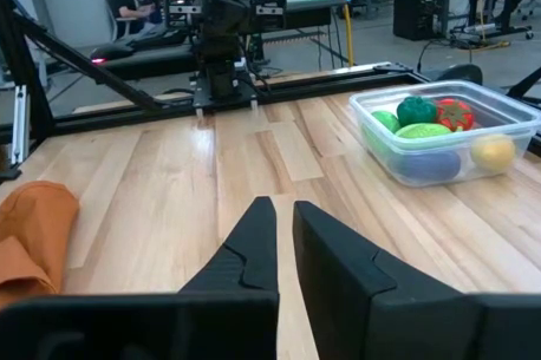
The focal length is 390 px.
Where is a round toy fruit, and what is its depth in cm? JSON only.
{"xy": [452, 110], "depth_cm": 49.6}
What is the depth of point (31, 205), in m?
0.429
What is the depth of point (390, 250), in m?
0.349
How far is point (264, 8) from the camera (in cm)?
58.4
